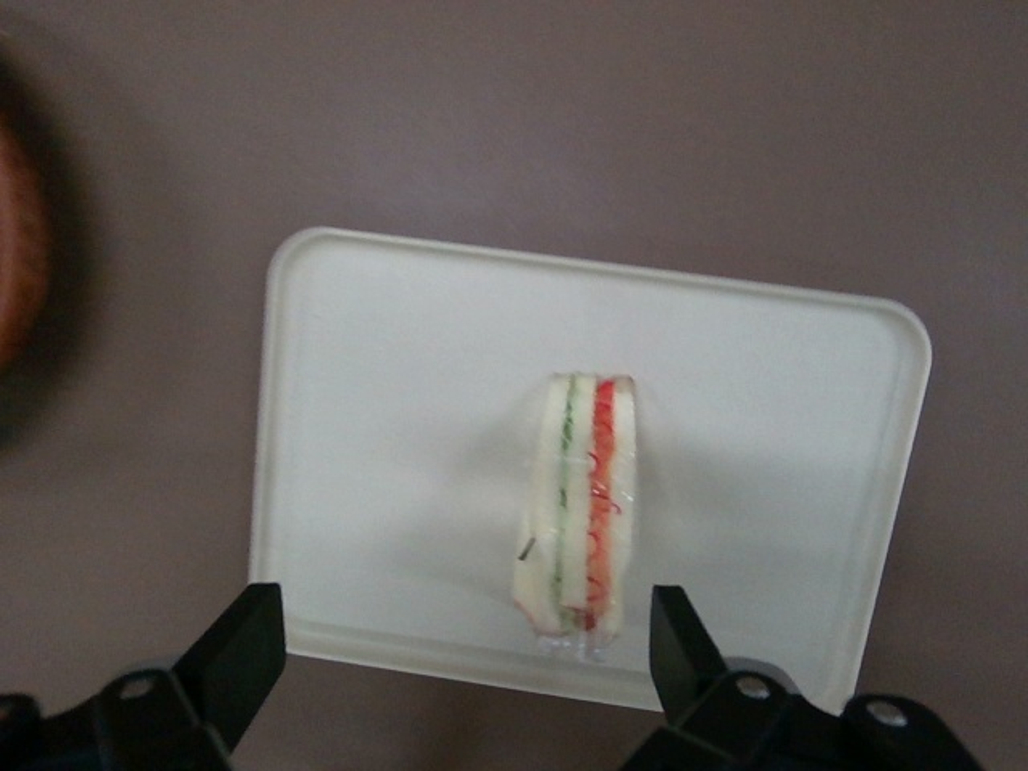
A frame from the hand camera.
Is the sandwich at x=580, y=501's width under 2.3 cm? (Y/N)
N
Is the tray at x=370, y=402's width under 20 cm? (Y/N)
N
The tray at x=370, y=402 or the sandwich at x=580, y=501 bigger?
tray
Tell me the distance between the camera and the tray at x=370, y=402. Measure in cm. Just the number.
37.5
